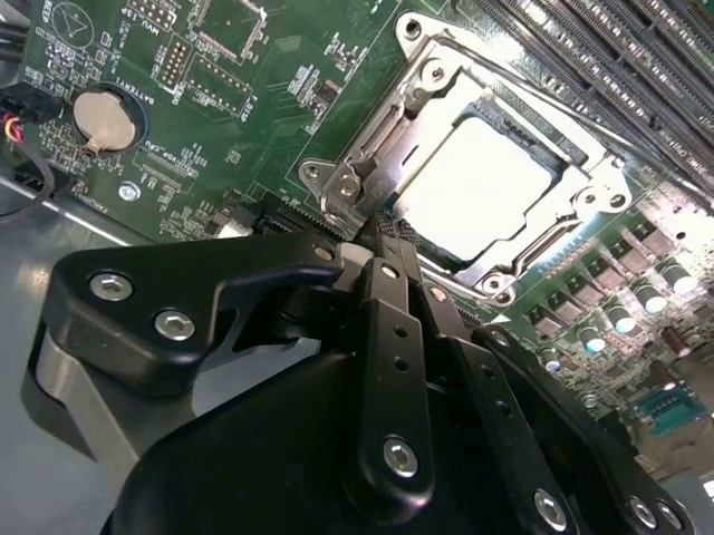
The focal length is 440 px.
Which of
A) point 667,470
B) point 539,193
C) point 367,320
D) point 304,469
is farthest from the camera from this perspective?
point 667,470

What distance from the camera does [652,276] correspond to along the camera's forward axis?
0.17 meters

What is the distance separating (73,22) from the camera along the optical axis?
0.436ft

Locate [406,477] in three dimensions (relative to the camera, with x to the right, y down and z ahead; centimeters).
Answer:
(0.7, 2.9, 6.0)

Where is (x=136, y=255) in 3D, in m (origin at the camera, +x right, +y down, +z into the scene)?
(-0.039, -0.002, 0.079)

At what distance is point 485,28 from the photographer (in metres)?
0.13

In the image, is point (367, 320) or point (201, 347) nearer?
point (201, 347)

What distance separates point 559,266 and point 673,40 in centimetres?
8.2

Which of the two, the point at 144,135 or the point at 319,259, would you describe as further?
the point at 144,135

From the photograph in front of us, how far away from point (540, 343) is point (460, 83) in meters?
0.12

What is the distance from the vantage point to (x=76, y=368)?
0.07 meters

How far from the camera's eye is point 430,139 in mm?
140

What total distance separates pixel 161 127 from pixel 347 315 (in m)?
0.10

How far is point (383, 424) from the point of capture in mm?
67

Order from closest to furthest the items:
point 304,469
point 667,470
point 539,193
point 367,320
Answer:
point 304,469 < point 367,320 < point 539,193 < point 667,470

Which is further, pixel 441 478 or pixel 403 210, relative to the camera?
pixel 403 210

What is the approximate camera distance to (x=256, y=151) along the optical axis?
153mm

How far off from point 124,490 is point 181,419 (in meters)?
0.02

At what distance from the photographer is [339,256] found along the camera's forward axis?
115 millimetres

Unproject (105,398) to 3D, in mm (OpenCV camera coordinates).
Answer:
(-37, 20, 65)

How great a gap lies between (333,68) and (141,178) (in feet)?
0.27

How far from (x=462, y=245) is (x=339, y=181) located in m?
0.05

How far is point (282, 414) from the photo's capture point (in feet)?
0.23
